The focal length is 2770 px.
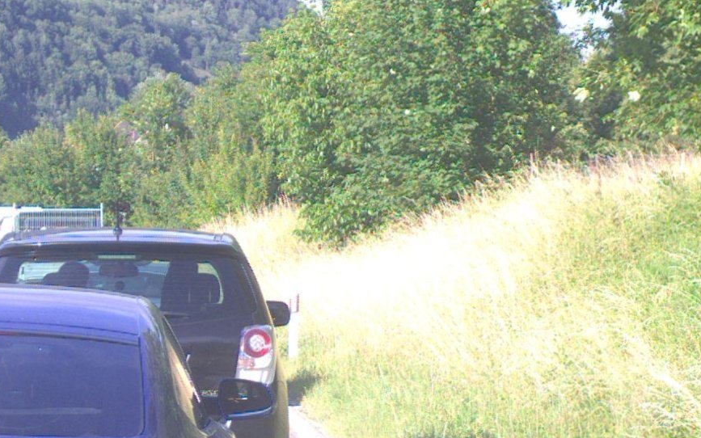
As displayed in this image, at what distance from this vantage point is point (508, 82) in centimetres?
5685

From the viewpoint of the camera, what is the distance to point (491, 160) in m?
57.6

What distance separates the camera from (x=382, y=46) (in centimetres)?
5709

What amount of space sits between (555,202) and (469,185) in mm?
8197

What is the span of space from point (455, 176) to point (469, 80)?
2.46 metres

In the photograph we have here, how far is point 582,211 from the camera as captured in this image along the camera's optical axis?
1802 inches

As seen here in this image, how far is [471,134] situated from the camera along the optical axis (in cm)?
5599

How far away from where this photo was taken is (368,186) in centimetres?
6586

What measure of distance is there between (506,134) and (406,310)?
21.9 meters

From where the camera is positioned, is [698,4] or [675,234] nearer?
[698,4]

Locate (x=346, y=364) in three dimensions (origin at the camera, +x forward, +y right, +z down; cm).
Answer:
(3075, -5, 160)

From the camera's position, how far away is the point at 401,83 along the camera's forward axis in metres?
64.5

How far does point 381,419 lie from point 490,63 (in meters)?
35.2

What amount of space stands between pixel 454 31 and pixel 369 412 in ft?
107

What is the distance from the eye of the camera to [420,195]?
57214mm

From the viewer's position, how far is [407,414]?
894 inches

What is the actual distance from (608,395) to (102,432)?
49.0ft

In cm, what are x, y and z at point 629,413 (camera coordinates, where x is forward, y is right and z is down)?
(1994, 200, 139)

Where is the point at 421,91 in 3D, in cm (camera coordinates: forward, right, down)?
(5777, 147, -263)
